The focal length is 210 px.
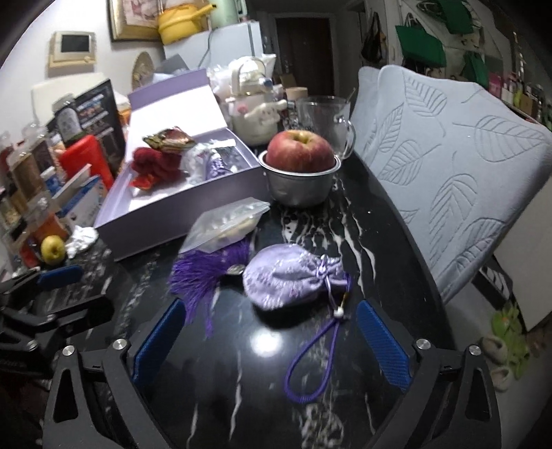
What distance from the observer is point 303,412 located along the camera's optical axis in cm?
10.7

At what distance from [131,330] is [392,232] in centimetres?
29.8

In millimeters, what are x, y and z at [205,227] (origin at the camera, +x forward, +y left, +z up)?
(197, 64, 8)

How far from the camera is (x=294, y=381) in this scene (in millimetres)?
125

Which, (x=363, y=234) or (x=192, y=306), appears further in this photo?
(x=363, y=234)

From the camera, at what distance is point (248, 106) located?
0.35 metres

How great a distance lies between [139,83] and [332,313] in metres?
0.89

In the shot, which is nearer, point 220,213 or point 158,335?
point 158,335

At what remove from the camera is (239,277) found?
0.646ft

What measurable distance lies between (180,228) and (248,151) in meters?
0.14

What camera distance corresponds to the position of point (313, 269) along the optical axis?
6.16 inches

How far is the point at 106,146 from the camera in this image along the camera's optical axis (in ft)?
1.23

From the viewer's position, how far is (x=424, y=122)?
0.29m

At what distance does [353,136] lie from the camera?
261 mm

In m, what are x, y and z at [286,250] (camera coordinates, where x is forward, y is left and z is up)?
(0.171, -0.012, -0.012)

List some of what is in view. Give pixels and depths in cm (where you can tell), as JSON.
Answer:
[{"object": "purple tassel", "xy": [204, 273], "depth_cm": 20.3}, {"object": "clear zip bag", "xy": [224, 228]}, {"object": "metal bowl", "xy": [300, 190], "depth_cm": 22.5}, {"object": "lilac satin pouch", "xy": [293, 280], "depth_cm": 15.1}, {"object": "open lilac box", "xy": [179, 214], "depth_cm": 22.9}, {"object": "glass mug", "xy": [328, 117]}]

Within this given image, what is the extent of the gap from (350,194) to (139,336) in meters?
0.28

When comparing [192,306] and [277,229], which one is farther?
[277,229]
